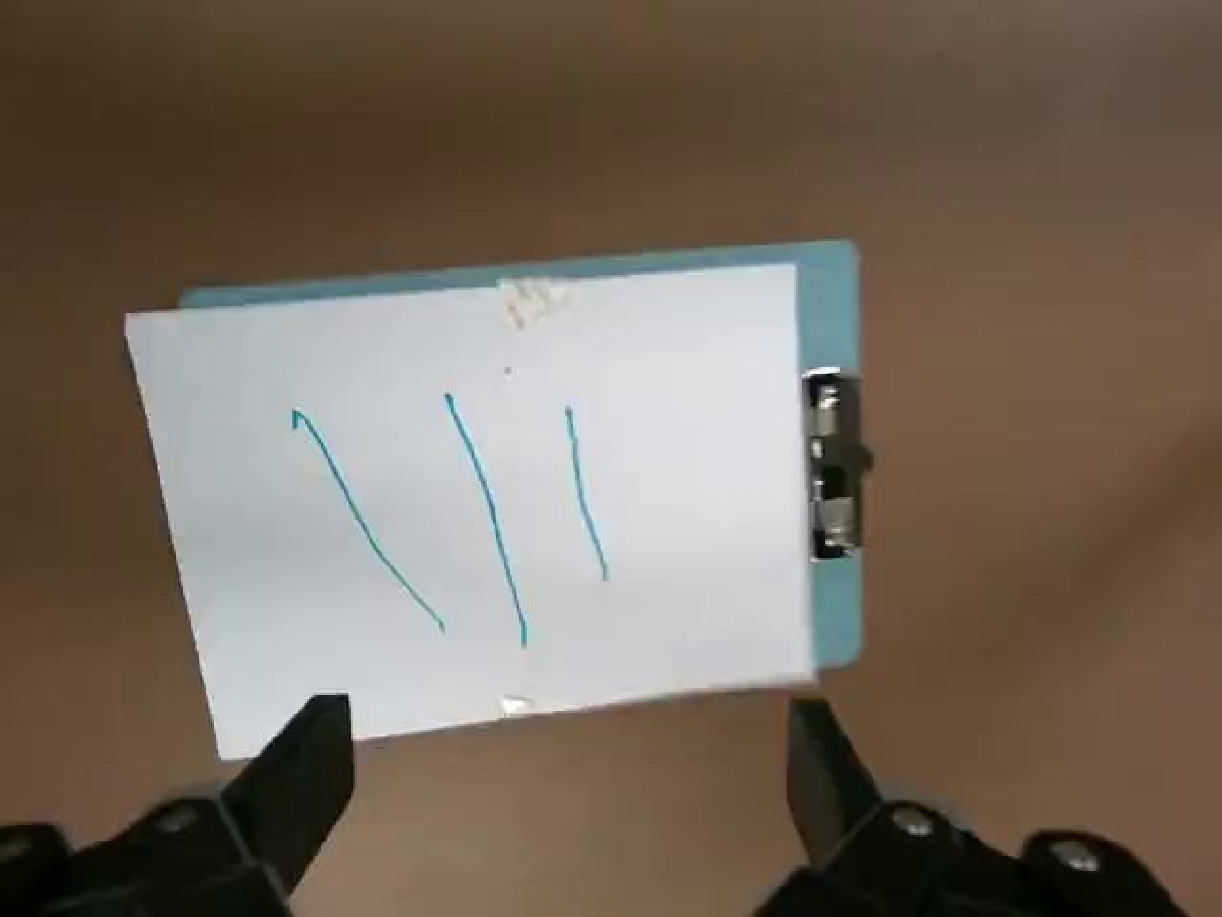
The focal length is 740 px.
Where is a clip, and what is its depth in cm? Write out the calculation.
Position in the image: (831, 465)
Endpoints: (834, 369), (845, 556)
Size in the image = sqrt((845 - 834)^2 + (556 - 369)^2) = 187 px
True size: about 9.8 cm
Depth = focal length * true size / size in the image = 740 * 9.8 / 187 = 38.8 cm
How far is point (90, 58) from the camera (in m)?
0.29
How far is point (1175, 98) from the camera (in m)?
0.37
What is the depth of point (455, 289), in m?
0.33
